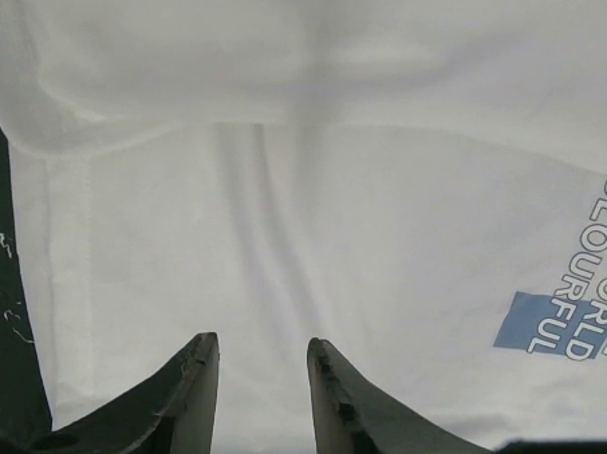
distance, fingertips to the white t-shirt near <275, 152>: 9 centimeters
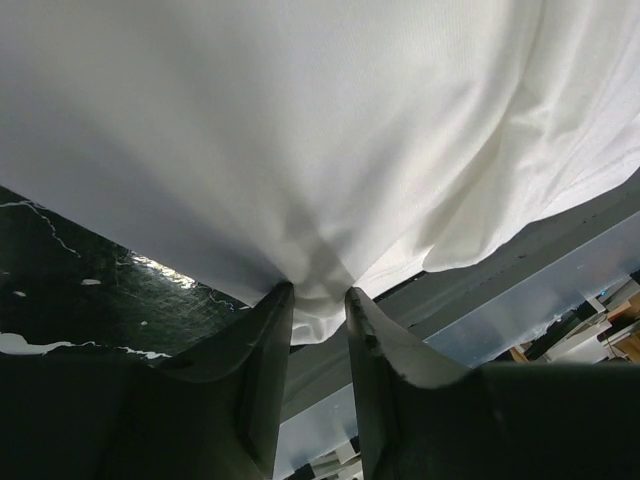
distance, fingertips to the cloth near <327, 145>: 7 centimeters
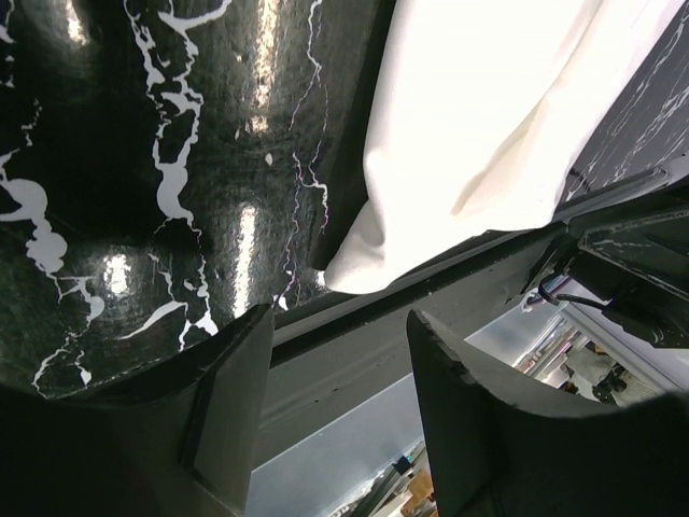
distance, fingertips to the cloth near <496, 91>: 11 centimeters
